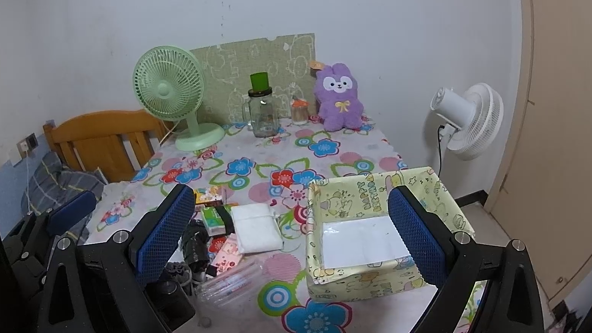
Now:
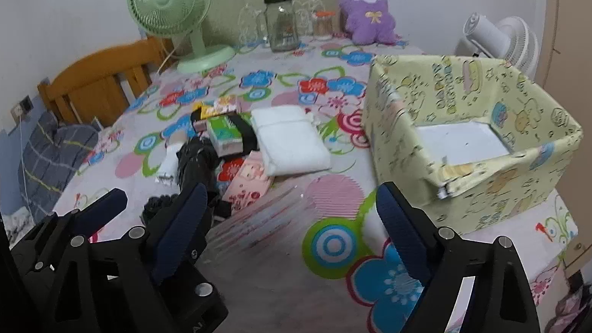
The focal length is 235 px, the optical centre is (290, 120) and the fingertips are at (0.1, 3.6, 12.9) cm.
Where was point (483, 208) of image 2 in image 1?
[365, 287]
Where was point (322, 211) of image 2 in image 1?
[272, 276]
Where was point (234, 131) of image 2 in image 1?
[219, 221]
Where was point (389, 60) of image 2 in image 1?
[322, 182]
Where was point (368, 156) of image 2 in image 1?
[309, 241]
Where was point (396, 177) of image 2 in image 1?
[309, 265]
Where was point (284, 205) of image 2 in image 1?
[249, 272]
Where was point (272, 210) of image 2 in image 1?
[241, 274]
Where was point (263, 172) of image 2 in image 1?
[238, 249]
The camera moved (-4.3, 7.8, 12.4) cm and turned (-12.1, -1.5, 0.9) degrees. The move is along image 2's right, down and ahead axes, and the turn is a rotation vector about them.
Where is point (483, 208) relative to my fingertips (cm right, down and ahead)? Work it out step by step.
Match in image 1: (365, 287)
Lens distortion: too large to triangulate
Estimated depth ≈ 11.3 cm
Right of the camera ≈ 13.4 cm
Down from the camera ≈ 6.1 cm
From the fingertips = (right, down, depth) - fingertips = (13.4, 6.1, 11.3) - (0.1, 3.6, 12.9) = (13.3, 2.5, -1.6) cm
Would closing now pinch that exact spot? no
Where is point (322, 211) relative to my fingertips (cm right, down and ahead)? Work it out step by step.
Match in image 1: (272, 276)
Lens distortion: too large to triangulate
Estimated depth ≈ 19.9 cm
Right of the camera ≈ 2.8 cm
Down from the camera ≈ 8.2 cm
From the fingertips = (right, down, depth) - fingertips = (2.8, 8.2, 19.9) - (0.1, 3.6, 12.9) = (2.7, 4.6, 7.0) cm
Would closing now pinch that exact spot? no
